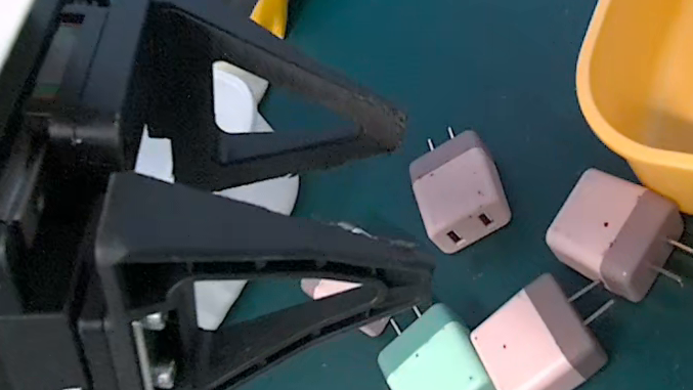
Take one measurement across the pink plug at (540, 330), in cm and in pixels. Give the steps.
True size ≈ 4.6 cm
Endpoints: (514, 295), (581, 384)
Size in the image = √((581 − 514)² + (384 − 295)²) = 111 px
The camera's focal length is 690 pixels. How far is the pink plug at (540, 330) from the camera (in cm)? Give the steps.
Distance from the camera = focal length × true size ÷ size in the image = 690 × 4.6 ÷ 111 = 28.6 cm
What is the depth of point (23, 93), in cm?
14.9
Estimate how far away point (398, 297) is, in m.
0.19
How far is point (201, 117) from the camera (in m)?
0.20
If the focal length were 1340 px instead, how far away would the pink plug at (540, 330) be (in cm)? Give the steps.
Distance from the camera = focal length × true size ÷ size in the image = 1340 × 4.6 ÷ 111 = 55.5 cm
